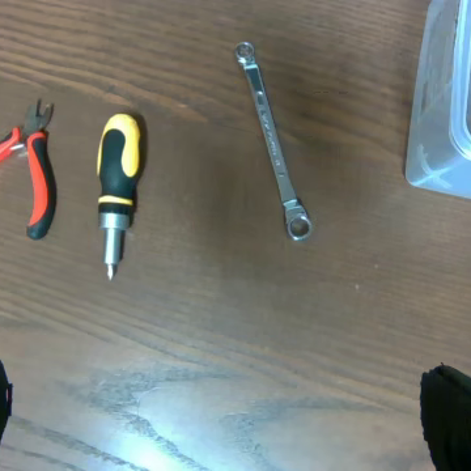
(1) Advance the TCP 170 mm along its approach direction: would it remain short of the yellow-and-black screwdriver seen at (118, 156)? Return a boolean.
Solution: true
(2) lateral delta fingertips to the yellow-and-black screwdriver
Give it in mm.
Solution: 70 mm left
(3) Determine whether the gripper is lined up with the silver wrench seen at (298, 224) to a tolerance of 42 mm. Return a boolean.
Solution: false
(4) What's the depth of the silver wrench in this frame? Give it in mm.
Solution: 320 mm
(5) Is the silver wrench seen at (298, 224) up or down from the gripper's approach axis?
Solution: down
